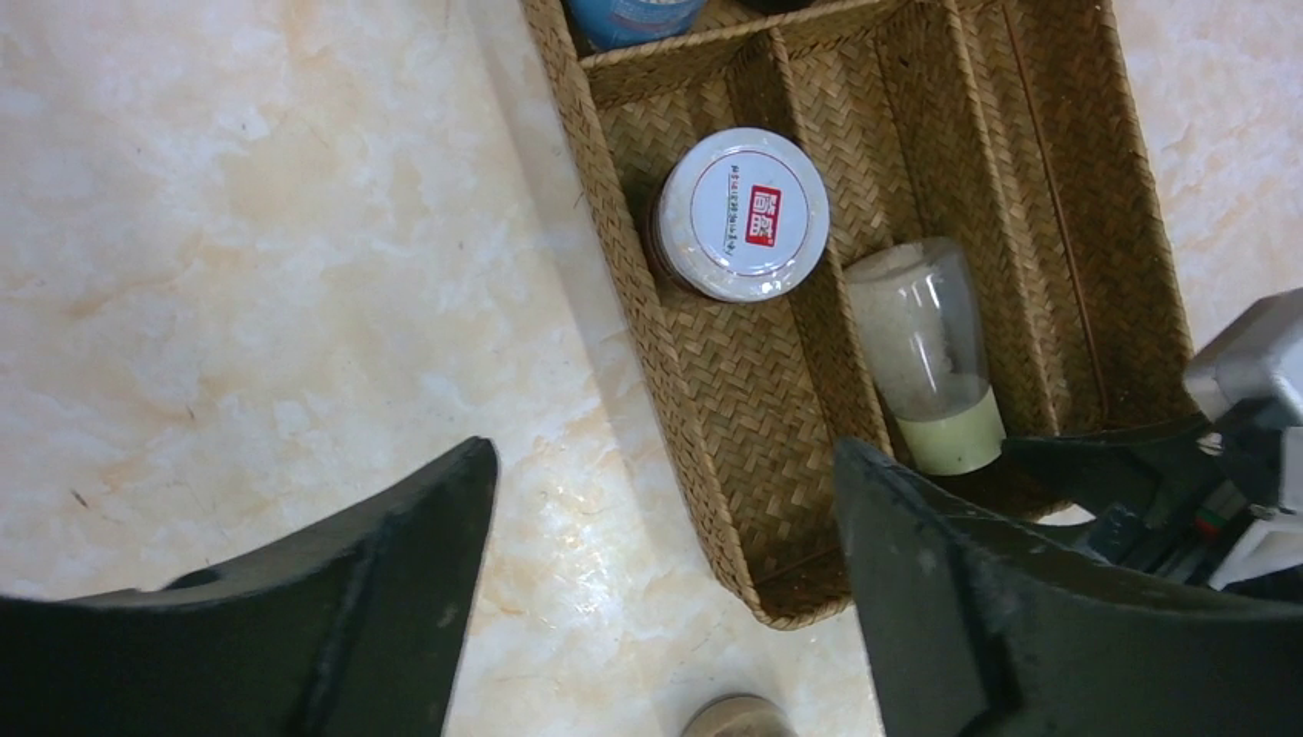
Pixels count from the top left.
Q: Ignore everything else; how wide is the white-lidded jar located at (739, 208) in cm?
A: 6.2 cm
Q: Let me know the depth of the brown tray. Answer in cm.
A: 30.6 cm
Q: Tell me the distance from the viewpoint to the white-lidded jar located at (739, 208). Answer in cm.
A: 23.5 cm
